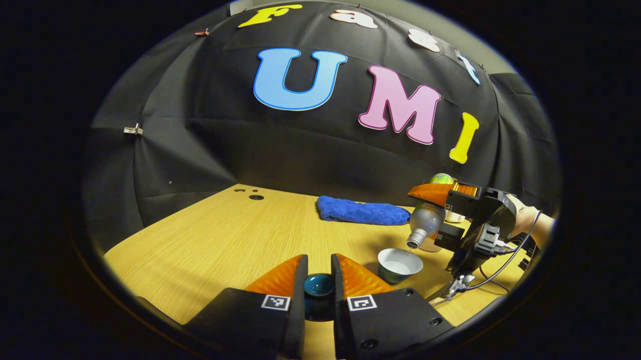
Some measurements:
Operator: how far away is point (427, 249) from the camera in this shot
Robot: It's roughly 30.0 cm from the lens.
Operator: Compare the depth of point (291, 217) and point (343, 254); which is closer to the camera?
Robot: Point (343, 254) sits closer.
Operator: If I'm looking through this camera, how far away is point (287, 144)?
Robot: That's 54.6 cm.
